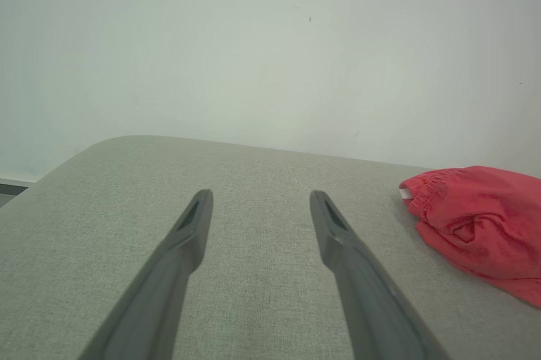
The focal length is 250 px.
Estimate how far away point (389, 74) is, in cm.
58.3
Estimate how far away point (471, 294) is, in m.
0.222
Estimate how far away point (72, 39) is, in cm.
56.5
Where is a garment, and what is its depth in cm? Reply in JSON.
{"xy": [487, 227], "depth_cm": 21.4}
